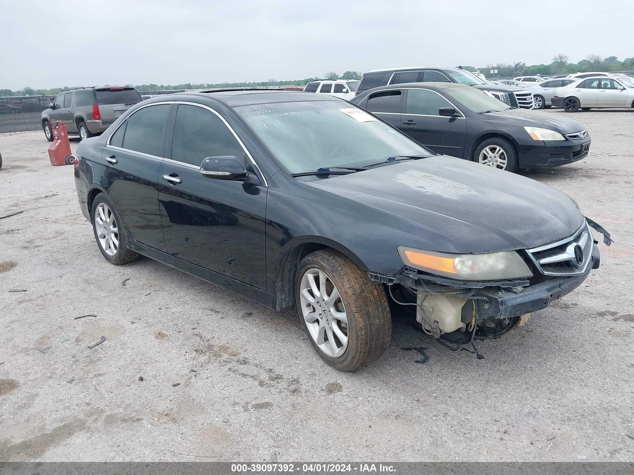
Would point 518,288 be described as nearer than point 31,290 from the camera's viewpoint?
Yes

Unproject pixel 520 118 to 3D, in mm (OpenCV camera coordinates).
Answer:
(3356, -1959, 8797)

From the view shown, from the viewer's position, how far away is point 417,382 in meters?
3.20

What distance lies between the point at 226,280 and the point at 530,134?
251 inches

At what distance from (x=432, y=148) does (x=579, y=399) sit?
6.90m

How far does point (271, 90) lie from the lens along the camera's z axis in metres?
4.66

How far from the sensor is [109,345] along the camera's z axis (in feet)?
12.5

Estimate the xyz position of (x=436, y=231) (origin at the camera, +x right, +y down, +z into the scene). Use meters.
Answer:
(0.65, -0.03, 2.88)

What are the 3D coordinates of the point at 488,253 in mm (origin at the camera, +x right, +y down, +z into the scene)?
(908, 84, 2830)

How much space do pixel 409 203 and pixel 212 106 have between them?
6.07ft

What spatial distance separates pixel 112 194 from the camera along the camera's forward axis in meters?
5.02

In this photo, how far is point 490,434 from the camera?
2705 millimetres

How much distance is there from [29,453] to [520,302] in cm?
264

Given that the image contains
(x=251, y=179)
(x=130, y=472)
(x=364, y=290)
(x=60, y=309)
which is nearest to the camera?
(x=130, y=472)

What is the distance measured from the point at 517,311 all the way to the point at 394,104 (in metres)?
7.62

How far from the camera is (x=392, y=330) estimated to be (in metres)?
3.90

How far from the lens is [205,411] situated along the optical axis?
9.83 ft

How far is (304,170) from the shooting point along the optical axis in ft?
11.9

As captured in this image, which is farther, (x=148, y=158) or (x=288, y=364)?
(x=148, y=158)

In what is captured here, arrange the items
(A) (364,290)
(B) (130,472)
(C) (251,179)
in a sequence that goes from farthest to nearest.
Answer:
(C) (251,179), (A) (364,290), (B) (130,472)

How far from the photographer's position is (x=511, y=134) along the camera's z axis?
854cm

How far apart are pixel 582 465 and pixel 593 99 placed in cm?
2444

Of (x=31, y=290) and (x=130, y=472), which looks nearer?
(x=130, y=472)
